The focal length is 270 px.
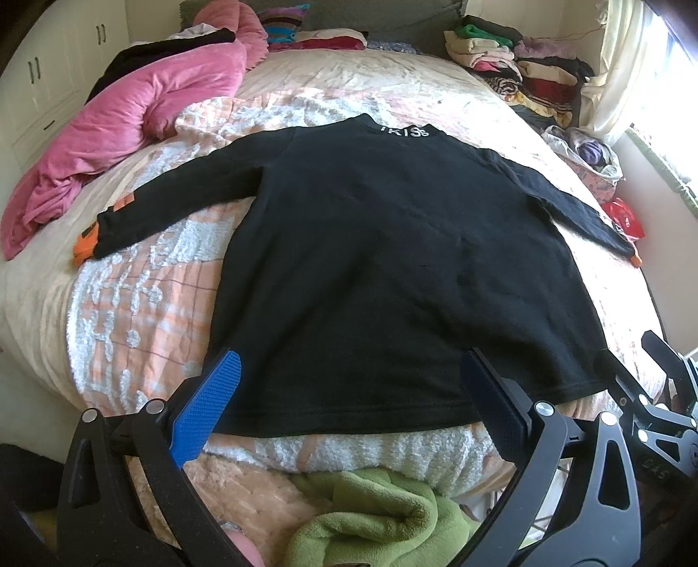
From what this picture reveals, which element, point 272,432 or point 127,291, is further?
point 127,291

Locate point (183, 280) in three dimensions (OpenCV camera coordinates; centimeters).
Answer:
(-16.3, 0.2, 23.0)

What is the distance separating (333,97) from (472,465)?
720mm

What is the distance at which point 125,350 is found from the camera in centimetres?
18.7

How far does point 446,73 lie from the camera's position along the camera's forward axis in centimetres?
94.0

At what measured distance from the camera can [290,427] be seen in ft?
0.571

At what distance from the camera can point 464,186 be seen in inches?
13.50

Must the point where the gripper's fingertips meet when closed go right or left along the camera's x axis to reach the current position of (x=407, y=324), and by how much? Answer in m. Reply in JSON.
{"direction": "right", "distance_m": 0.049}

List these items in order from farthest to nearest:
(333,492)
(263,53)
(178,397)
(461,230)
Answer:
(263,53) > (461,230) > (333,492) > (178,397)

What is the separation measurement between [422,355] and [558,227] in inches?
12.64

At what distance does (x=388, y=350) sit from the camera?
0.673 feet

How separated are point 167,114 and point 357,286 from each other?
1.935ft

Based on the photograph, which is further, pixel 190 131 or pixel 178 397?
pixel 190 131

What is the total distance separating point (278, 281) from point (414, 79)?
97.6cm

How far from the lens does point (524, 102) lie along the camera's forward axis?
1.115m

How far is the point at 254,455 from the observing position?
0.180m

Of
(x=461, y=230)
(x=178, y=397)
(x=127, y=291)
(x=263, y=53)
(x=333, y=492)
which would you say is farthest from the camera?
(x=263, y=53)

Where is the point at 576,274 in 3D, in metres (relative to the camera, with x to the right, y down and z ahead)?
(0.295, -0.005, 0.254)

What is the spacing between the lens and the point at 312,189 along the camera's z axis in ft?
0.989

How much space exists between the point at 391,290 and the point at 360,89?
68.1cm

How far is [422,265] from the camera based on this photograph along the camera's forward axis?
24.8cm

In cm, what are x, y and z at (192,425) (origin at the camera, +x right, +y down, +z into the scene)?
(-4.9, 4.6, 6.5)

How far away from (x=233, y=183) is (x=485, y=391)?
0.333 metres

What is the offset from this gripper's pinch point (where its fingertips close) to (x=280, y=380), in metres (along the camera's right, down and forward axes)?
(-0.051, 0.042, 0.057)

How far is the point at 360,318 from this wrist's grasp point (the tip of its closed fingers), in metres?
0.086

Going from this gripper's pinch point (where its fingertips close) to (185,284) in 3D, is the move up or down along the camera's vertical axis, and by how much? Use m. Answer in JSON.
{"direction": "up", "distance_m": 0.029}
